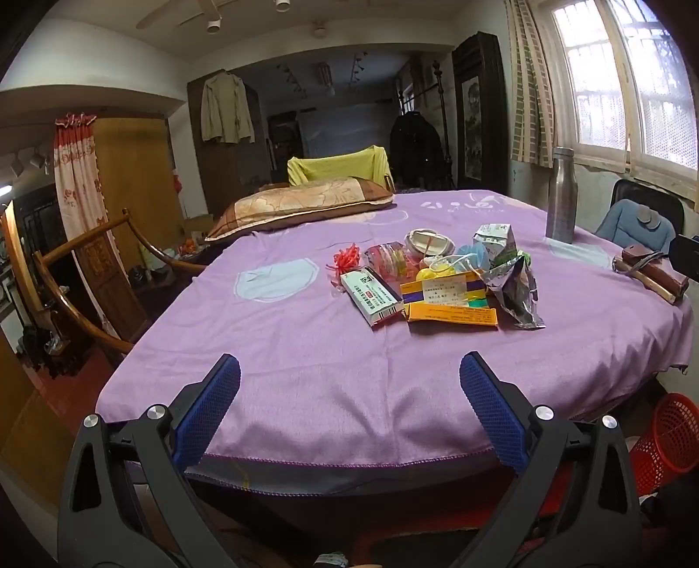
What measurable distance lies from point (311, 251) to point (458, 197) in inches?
24.89

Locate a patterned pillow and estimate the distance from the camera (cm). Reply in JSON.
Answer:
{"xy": [302, 206], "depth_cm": 78.9}

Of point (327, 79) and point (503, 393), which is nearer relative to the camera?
point (503, 393)

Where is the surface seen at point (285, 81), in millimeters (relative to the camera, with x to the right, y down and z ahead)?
(-978, -3003, 3183)

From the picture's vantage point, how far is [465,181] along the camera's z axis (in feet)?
7.078

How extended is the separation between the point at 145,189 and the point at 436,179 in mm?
2786

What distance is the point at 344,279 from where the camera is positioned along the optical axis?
37.7 centimetres

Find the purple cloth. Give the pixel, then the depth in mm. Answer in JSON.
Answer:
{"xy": [271, 349], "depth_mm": 290}

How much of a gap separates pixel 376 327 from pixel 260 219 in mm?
583

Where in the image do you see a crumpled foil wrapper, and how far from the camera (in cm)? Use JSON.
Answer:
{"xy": [517, 293], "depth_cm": 26.0}

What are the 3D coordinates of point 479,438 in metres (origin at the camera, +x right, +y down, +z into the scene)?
(0.096, 0.118, 0.158)

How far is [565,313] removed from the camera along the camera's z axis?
0.860ft

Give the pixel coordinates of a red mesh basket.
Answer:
(668, 441)

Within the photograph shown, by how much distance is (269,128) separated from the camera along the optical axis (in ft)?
15.001

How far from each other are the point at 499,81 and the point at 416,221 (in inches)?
68.82

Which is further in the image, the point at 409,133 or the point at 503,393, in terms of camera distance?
the point at 409,133

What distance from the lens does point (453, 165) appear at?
236.6cm

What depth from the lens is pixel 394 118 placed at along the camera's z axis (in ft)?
15.008

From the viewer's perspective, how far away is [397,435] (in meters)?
0.172

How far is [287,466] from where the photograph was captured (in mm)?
166

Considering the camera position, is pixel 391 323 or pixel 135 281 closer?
pixel 391 323
